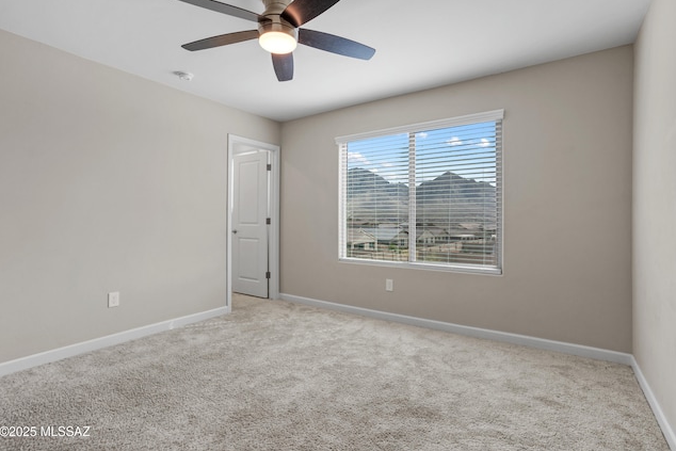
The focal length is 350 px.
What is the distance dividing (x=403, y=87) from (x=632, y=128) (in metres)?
1.96

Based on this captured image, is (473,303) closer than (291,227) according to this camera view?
Yes

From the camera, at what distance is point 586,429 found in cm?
189

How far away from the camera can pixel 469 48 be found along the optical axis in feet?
9.04

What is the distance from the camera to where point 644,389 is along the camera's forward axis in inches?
89.1

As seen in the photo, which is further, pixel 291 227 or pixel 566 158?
pixel 291 227

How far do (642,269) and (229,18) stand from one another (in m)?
3.25

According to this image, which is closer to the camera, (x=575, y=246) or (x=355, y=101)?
(x=575, y=246)

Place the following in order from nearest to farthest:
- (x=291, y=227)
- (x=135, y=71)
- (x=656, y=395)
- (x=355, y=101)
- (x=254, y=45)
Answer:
(x=656, y=395) → (x=254, y=45) → (x=135, y=71) → (x=355, y=101) → (x=291, y=227)

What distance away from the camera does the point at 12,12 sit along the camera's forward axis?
2299 mm

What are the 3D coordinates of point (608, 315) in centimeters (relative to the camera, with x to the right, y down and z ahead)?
(214, 71, 277)

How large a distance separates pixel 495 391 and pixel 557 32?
2.54 metres

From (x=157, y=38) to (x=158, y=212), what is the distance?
161 cm

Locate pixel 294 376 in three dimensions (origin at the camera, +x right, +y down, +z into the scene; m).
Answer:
(-0.31, 1.08, 2.50)

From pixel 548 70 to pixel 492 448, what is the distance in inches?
115

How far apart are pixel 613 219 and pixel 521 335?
122cm

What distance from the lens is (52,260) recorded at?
2.77 metres

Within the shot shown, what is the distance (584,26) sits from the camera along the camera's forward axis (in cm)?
243

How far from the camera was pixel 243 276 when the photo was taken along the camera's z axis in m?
5.21

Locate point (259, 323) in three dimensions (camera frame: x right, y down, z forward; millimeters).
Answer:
(-839, 1051, 3769)

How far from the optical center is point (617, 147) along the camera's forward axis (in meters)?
2.71

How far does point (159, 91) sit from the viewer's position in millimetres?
3515

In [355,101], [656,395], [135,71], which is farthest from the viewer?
[355,101]
